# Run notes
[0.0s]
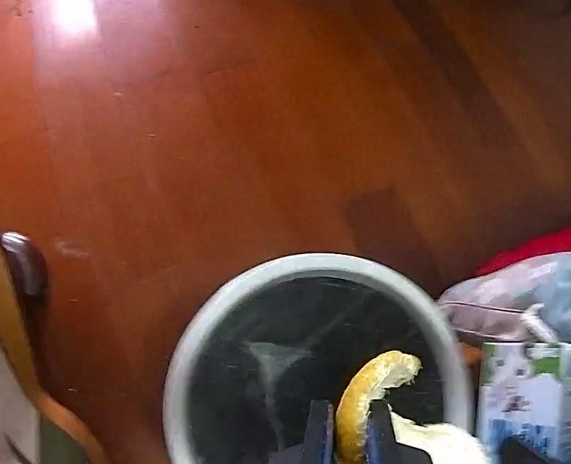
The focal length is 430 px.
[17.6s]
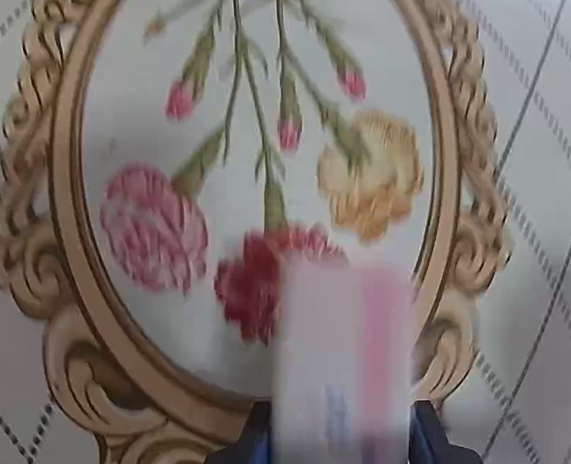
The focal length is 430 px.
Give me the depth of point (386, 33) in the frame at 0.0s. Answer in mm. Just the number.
816
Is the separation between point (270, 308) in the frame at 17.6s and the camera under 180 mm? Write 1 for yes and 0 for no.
1
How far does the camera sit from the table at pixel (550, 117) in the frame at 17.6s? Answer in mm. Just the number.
177
